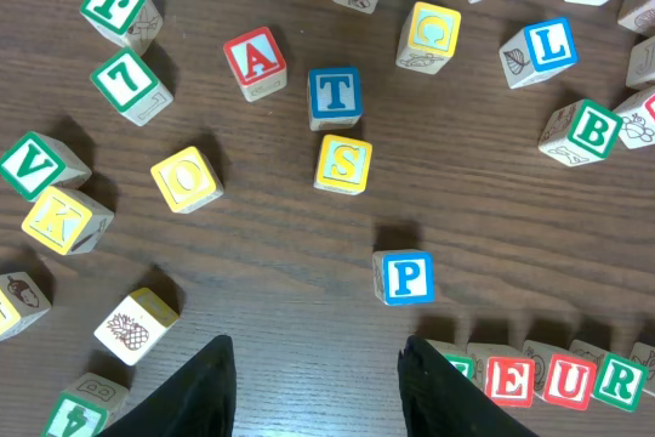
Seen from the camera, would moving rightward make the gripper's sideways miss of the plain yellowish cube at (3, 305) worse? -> yes
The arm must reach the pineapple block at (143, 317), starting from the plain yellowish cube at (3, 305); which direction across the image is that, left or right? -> right
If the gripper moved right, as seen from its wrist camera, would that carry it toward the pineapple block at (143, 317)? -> no
